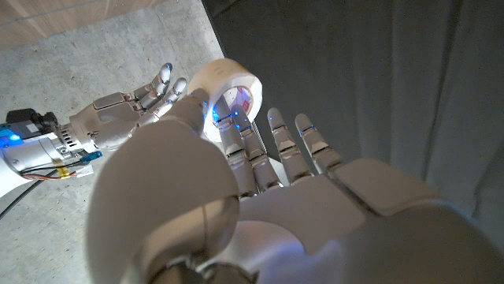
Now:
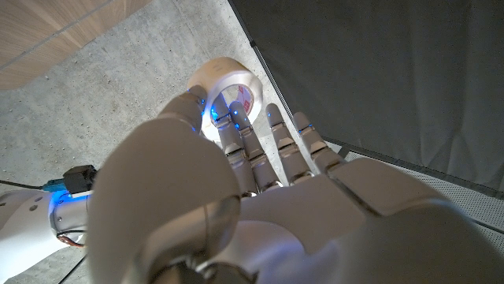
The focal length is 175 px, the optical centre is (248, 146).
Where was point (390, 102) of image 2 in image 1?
[341, 140]
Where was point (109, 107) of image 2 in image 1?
[67, 104]
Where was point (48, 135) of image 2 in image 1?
out of view
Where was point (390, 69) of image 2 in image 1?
[340, 113]
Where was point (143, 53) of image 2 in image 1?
[118, 56]
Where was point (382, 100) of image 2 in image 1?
[334, 137]
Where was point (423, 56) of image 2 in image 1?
[363, 107]
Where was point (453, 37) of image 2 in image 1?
[382, 97]
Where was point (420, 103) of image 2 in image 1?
[362, 144]
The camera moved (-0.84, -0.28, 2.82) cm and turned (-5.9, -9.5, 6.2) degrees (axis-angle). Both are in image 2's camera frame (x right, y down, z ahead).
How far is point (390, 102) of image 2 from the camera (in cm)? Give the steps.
In image 1: (341, 140)
Lens distortion: small
Without the rotation = (341, 140) rotated by (5.9, 9.5, -6.2) degrees = (381, 107)
Shift in x = 381 − 390 = -9 px, too small to triangulate
Depth ≈ 53.7 cm
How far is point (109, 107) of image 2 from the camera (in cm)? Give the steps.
In image 1: (67, 104)
Lens distortion: small
Without the rotation = (67, 104) rotated by (5.9, 9.5, -6.2) degrees = (112, 108)
Shift in x = 112 − 109 = 3 px, too small to triangulate
Depth ≈ 71.7 cm
